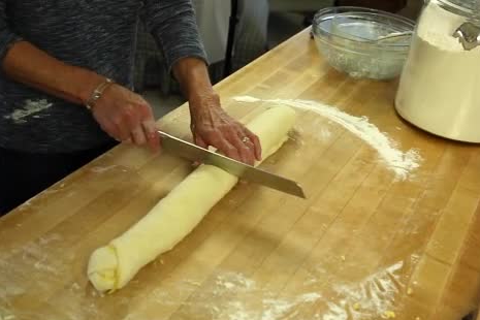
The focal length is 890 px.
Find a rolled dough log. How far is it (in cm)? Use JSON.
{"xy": [180, 210], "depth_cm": 143.8}
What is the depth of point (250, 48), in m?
2.808
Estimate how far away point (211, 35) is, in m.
2.661
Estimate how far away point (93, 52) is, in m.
1.585
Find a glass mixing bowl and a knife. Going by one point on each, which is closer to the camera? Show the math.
Glass mixing bowl: at (362, 40), depth ≈ 188.5 cm
Knife: at (228, 165), depth ≈ 151.3 cm
Comparison: 151.3 < 188.5
Closer to the camera: knife
